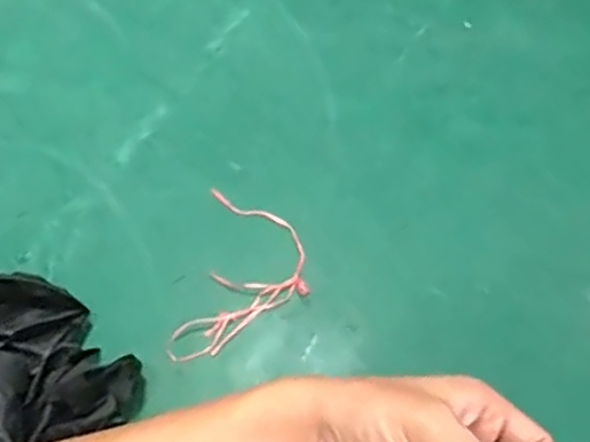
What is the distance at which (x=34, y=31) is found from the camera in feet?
4.398

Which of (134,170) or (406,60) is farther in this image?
(406,60)

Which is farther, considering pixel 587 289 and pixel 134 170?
pixel 134 170

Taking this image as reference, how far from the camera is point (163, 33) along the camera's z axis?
4.407 feet

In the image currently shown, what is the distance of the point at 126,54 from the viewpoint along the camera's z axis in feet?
4.317

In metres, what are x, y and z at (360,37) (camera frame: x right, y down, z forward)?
(0.116, -0.328, 1.329)

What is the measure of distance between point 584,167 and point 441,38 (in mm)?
350

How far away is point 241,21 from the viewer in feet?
4.454

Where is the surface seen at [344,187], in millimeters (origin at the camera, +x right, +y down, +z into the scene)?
(76, -52, 1153)

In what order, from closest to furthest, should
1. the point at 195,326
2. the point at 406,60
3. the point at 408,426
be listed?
the point at 408,426 → the point at 195,326 → the point at 406,60

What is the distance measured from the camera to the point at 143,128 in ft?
4.024

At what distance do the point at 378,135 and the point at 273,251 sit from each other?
27.2 cm

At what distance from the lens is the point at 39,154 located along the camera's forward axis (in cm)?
120.0

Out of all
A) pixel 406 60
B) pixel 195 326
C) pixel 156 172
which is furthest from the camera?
pixel 406 60

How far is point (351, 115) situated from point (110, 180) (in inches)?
15.80

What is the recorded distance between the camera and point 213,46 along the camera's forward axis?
1.323 meters

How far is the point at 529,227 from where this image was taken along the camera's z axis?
1.103 m

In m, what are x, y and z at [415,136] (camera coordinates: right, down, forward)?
(0.195, -0.136, 1.206)

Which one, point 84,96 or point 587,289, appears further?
point 84,96

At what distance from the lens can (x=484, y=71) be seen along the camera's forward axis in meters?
1.278

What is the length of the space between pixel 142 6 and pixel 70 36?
0.477ft

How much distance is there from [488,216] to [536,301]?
148 mm

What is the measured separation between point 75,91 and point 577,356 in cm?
89.8
